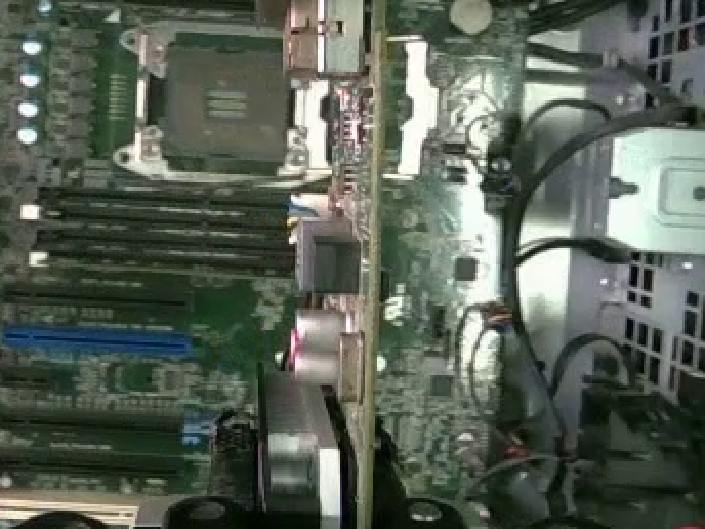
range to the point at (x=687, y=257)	36.7 centimetres.
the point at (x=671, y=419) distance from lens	35.0 centimetres.
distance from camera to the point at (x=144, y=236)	37.7 centimetres.
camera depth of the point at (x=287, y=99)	37.8 centimetres.
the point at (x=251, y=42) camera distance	37.2 centimetres.
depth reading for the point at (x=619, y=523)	35.3 centimetres.
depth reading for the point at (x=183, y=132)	37.3 centimetres.
